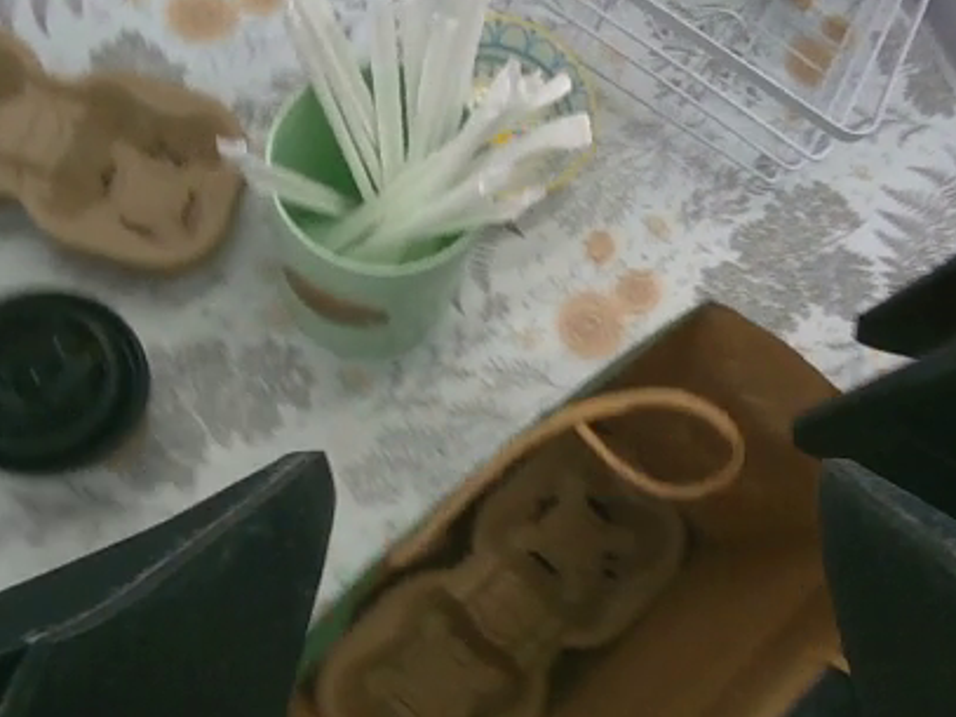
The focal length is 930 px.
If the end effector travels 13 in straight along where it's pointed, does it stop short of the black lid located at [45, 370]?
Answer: No.
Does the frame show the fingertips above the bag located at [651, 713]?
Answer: Yes.
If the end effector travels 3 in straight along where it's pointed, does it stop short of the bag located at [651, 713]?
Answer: No.
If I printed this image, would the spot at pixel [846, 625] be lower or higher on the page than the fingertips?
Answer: Lower.
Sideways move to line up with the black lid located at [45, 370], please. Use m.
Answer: Left 0.238 m.
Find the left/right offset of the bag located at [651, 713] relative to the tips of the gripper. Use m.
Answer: Right 0.032 m.
